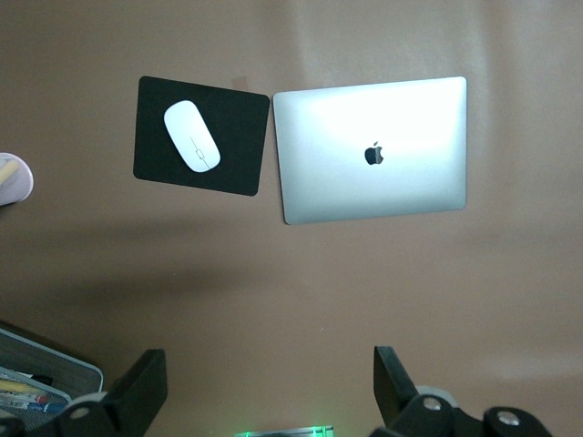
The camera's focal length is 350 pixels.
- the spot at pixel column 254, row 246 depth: 602 mm
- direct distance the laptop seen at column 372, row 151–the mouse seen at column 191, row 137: 284 mm
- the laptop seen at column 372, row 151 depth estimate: 564 mm
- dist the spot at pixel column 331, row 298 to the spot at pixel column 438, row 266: 195 mm
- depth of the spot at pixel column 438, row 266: 611 mm
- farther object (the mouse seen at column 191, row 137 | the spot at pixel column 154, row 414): the mouse seen at column 191, row 137
